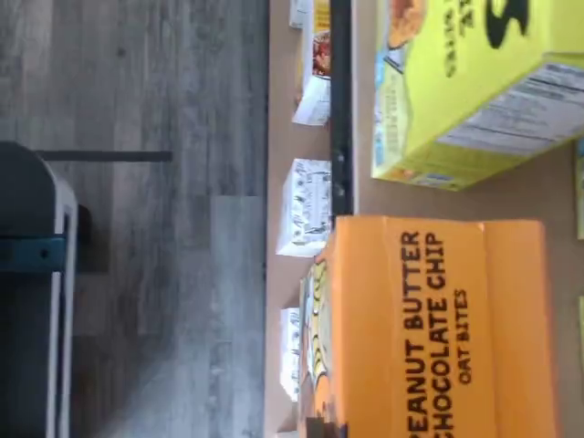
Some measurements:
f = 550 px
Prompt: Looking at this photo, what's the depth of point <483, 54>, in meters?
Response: 0.183 m.

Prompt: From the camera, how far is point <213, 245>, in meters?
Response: 0.995 m.

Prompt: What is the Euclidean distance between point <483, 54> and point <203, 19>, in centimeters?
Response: 97.3 cm.

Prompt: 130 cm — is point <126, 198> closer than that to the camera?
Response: Yes.

